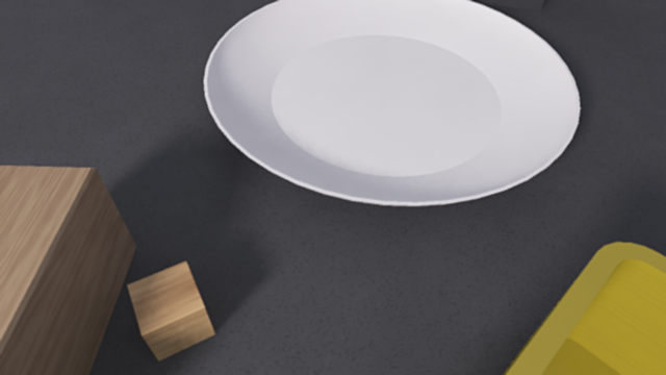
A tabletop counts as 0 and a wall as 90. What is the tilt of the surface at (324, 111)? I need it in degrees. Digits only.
0
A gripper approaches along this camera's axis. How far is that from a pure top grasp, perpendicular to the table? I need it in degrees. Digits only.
42
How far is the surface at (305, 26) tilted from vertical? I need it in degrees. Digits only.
65
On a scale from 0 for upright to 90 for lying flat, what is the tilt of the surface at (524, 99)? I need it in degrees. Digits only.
66
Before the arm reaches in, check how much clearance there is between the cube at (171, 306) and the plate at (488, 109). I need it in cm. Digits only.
6.9
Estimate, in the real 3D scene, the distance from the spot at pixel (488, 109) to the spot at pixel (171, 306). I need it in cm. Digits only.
25.6
